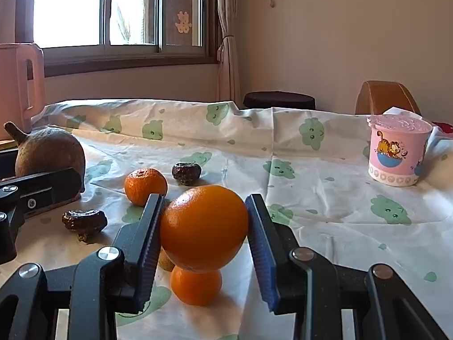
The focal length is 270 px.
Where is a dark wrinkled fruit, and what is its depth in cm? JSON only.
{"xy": [186, 174], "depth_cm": 33.2}
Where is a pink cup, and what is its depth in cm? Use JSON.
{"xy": [398, 139], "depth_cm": 29.1}
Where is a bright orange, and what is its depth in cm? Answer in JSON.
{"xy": [193, 288], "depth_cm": 14.9}
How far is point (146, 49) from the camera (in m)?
1.910
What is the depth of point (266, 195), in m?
0.296
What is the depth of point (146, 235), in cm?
8.7
